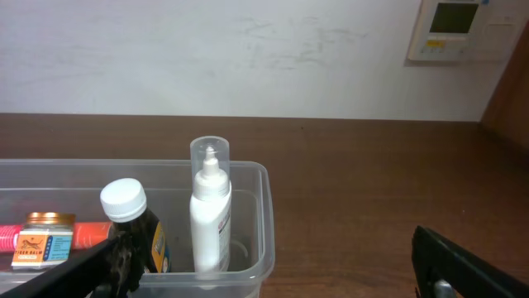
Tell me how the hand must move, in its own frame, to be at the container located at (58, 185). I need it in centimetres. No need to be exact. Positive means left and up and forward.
21, -8, 16

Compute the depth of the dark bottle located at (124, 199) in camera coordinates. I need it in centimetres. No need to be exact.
20

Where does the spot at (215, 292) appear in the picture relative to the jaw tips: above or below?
below

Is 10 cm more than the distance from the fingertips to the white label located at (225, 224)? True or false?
false

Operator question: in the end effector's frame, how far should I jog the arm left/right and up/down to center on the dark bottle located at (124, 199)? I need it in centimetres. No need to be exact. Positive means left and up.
10, -4

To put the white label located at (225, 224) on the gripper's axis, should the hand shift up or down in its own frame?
down

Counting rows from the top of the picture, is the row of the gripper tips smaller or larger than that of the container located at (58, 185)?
larger

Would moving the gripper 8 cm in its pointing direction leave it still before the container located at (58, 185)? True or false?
true

